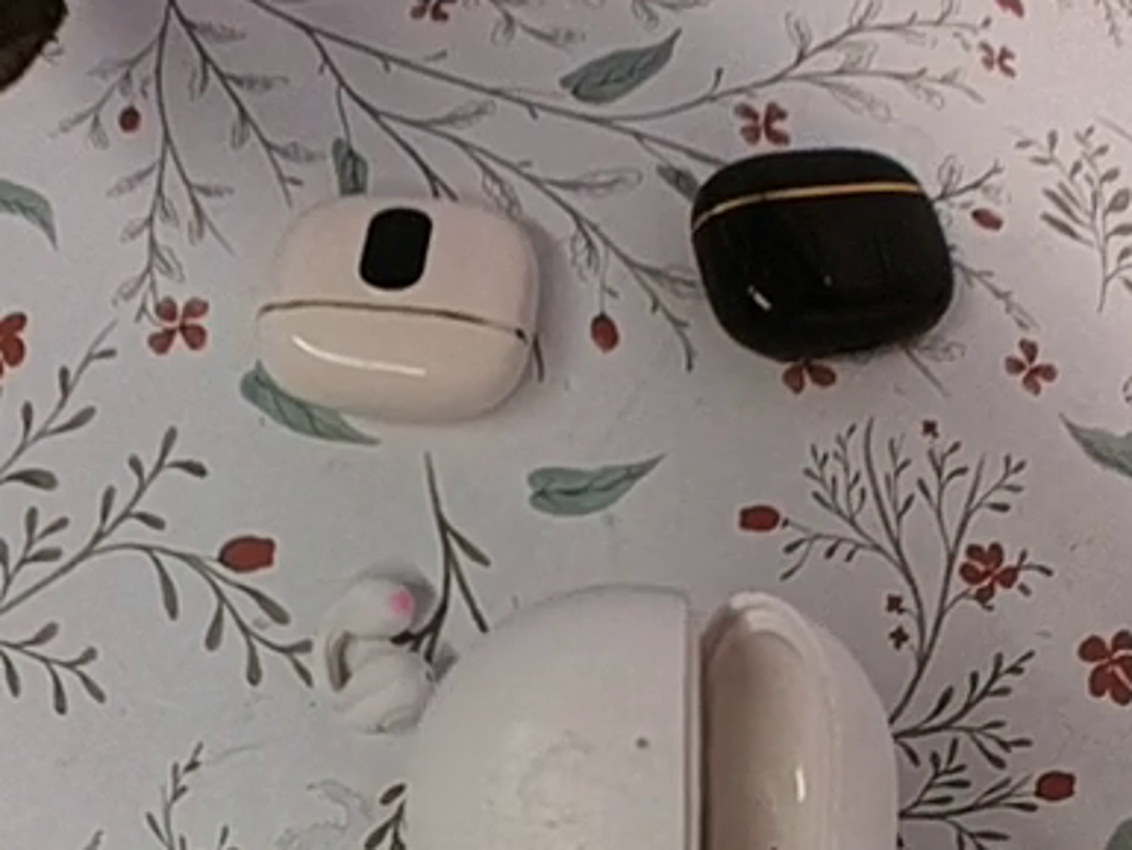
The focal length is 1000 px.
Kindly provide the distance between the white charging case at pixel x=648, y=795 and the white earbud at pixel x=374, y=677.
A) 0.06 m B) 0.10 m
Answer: B)
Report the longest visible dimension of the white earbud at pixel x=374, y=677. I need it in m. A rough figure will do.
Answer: 0.03 m
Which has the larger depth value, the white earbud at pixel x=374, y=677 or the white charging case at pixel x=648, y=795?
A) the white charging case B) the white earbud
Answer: B)
